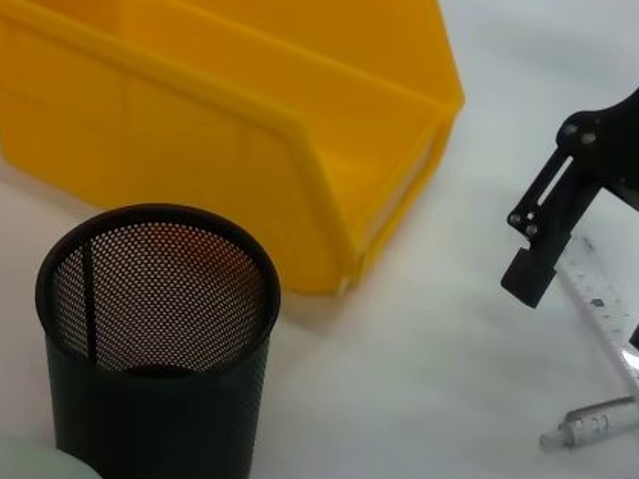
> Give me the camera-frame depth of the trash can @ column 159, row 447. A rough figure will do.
~314 millimeters.
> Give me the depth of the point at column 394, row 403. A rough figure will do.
~423 millimeters.
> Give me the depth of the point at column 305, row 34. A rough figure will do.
~498 millimeters.
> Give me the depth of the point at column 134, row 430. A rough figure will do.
~305 millimeters.
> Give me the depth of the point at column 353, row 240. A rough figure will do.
~401 millimeters.
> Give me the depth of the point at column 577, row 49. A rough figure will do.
~660 millimeters.
